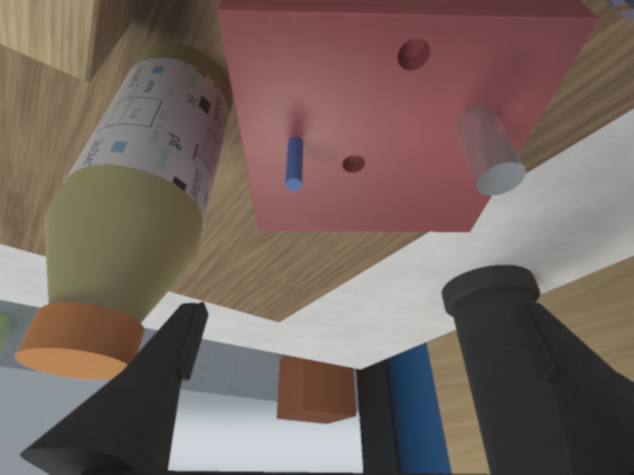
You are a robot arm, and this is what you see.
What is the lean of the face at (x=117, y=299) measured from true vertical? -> about 23 deg
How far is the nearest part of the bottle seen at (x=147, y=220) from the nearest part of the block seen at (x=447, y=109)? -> about 1.8 cm
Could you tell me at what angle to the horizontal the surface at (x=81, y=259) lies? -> about 67 deg
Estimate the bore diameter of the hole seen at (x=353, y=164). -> about 0.9 cm
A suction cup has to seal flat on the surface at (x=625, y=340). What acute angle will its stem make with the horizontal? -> about 0 deg
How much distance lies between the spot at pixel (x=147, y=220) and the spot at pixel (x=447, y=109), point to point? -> about 10.4 cm
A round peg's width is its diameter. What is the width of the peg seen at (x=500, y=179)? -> about 1.3 cm
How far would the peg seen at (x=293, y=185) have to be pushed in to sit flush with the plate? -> about 2.1 cm
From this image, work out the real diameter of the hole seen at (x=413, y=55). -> about 0.9 cm
